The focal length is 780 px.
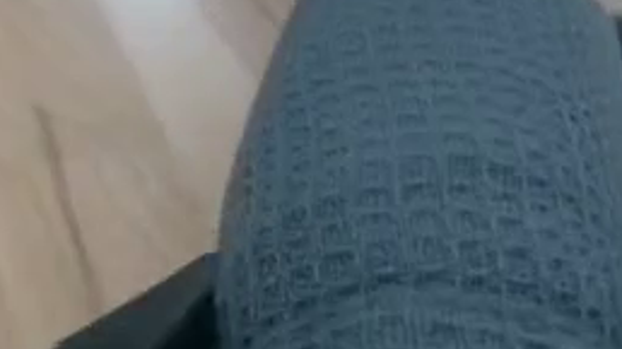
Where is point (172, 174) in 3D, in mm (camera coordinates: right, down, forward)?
(-31, 0, 181)

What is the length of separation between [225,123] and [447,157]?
0.107 m

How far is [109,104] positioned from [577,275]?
5.63 inches

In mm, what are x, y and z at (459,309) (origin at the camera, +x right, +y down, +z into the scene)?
(15, 14, 79)

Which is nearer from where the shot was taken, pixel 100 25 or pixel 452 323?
pixel 452 323

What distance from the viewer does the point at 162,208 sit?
17.4cm

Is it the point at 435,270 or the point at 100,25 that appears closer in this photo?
the point at 435,270

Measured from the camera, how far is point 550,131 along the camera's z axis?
0.312 feet

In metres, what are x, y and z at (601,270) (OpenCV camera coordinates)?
(0.033, 0.011, 0.087)

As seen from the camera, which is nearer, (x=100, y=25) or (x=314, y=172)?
(x=314, y=172)

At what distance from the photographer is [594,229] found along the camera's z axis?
8.9 cm

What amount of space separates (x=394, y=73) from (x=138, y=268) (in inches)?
3.35

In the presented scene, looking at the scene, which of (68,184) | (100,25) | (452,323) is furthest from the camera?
(100,25)

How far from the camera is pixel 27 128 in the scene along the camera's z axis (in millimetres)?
198

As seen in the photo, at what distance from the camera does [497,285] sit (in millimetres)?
81

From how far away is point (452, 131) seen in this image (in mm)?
92

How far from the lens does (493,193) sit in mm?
87

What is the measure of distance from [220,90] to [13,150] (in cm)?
5.1

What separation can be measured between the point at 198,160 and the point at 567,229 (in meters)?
0.110

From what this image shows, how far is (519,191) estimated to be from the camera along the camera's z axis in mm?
88

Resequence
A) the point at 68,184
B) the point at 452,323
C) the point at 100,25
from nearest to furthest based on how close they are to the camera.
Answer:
the point at 452,323 → the point at 68,184 → the point at 100,25

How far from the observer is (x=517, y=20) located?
0.107 m
